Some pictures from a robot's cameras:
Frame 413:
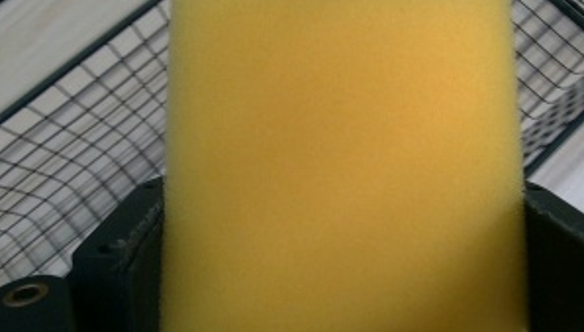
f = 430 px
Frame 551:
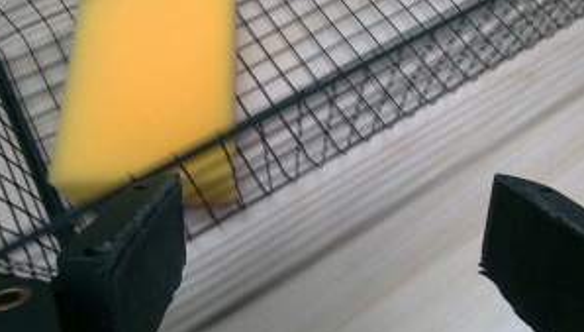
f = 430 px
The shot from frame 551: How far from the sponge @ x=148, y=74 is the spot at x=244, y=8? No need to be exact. 3 in.
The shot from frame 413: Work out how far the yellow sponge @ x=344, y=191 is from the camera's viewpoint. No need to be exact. 3 in.
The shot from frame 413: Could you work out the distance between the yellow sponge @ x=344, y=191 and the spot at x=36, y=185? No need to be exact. 9 in.
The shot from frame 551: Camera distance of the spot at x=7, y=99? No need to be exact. 8 in.
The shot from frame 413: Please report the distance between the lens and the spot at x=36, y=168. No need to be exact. 9 in.
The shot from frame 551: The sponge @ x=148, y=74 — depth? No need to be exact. 7 in.
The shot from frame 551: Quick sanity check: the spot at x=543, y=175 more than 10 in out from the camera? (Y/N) N.
